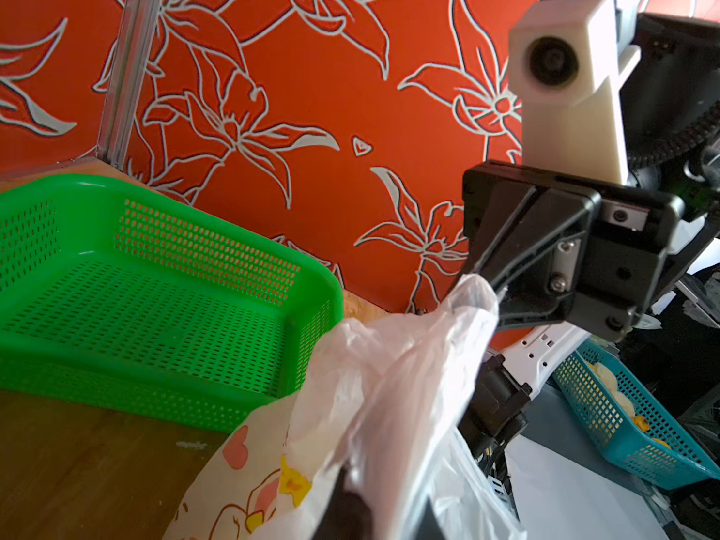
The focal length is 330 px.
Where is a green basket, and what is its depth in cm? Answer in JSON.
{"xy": [92, 294], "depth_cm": 38.8}
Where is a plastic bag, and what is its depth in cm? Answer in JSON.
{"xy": [408, 408], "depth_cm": 7.4}
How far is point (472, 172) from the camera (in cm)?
19.3
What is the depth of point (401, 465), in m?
0.070
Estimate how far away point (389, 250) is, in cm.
73.6
